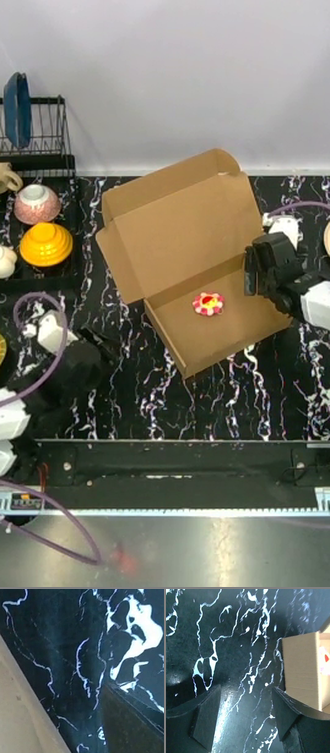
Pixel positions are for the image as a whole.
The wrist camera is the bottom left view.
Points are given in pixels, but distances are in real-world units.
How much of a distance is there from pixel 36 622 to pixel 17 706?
0.189ft

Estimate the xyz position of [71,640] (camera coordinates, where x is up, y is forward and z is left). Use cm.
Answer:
(2.1, 22.3, 0.8)

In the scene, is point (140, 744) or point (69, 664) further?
point (69, 664)

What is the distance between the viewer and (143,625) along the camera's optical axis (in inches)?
9.25

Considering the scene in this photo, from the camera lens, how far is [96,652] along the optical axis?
22.8 centimetres

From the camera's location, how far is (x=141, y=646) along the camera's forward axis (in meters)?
0.236

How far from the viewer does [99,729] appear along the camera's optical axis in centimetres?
23.4

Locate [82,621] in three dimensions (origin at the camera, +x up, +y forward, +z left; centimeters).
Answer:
(3.4, 22.4, 0.0)

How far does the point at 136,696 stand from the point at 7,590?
0.115 m

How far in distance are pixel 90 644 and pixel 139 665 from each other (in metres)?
0.038

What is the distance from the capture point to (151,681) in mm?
240

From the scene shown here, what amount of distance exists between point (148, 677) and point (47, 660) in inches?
2.86

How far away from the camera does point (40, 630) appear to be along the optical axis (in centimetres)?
21.8

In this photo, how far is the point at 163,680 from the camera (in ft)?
0.793

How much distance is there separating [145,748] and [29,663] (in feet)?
0.439

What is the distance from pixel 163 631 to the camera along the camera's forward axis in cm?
23.9

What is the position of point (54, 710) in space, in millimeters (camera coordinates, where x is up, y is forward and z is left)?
(-27, 225, 19)

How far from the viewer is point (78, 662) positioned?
0.226 metres

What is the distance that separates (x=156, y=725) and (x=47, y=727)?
7.1 cm
